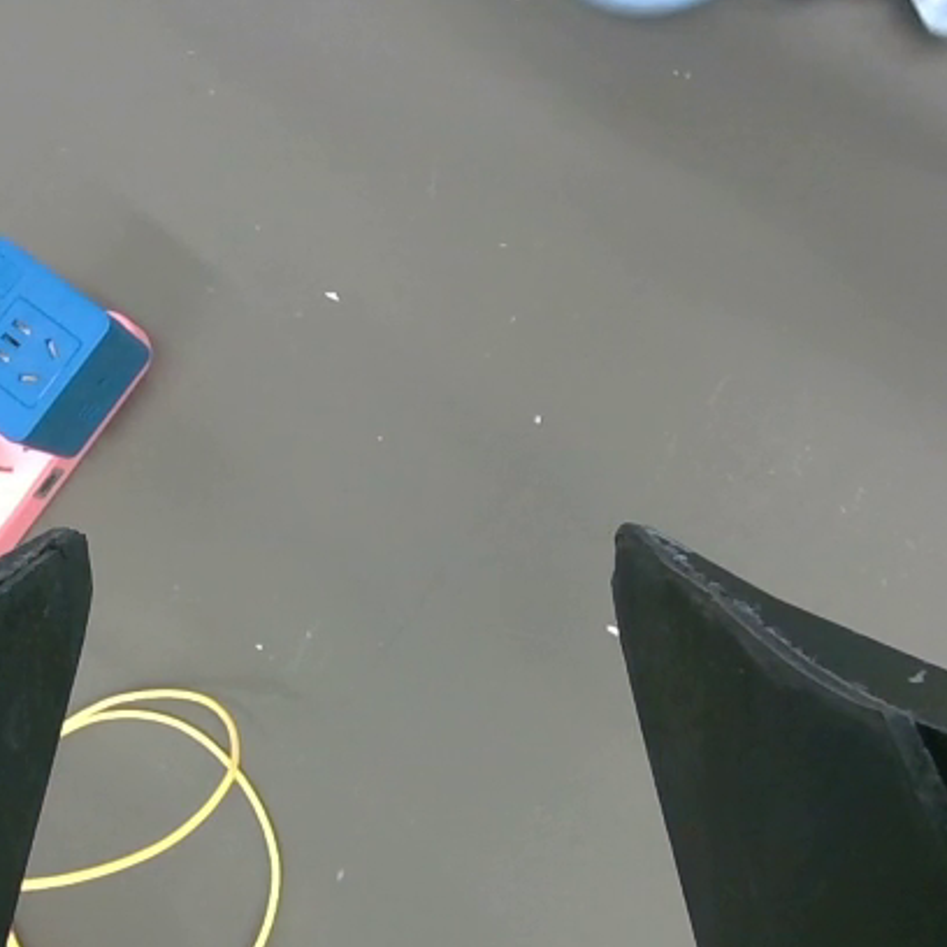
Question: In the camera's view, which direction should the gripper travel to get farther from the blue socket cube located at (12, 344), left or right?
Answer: Right

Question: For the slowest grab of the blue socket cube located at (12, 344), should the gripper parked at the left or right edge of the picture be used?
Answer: Right

